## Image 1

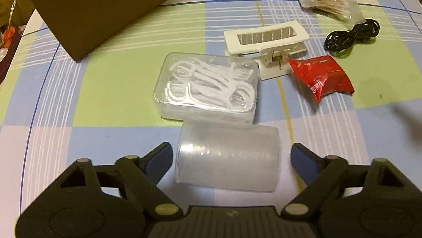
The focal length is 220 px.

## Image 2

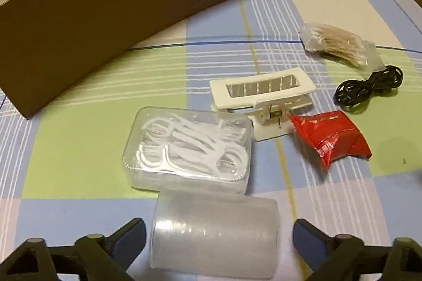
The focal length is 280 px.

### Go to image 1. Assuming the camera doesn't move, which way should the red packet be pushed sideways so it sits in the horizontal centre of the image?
left

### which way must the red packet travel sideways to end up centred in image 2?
left

